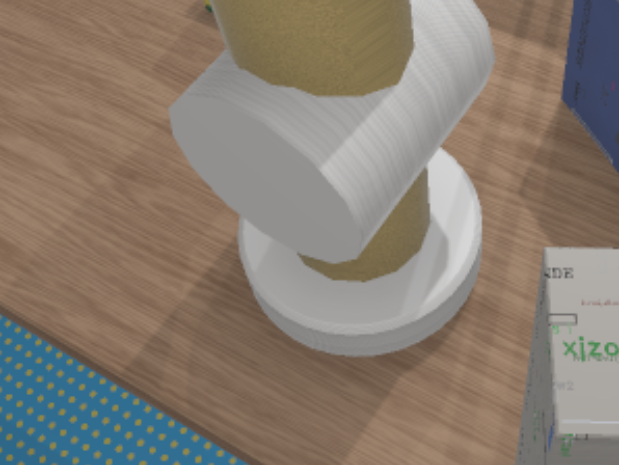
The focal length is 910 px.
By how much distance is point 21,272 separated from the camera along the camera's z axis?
1.865ft

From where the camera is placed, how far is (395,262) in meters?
0.484

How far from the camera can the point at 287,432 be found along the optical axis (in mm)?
492

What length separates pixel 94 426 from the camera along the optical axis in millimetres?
1345

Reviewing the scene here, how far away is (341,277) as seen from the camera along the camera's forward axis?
49.1 cm

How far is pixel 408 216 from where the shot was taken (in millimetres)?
460

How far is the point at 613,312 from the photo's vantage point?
0.268 metres

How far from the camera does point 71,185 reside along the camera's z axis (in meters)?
0.598

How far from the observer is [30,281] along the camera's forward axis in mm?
564
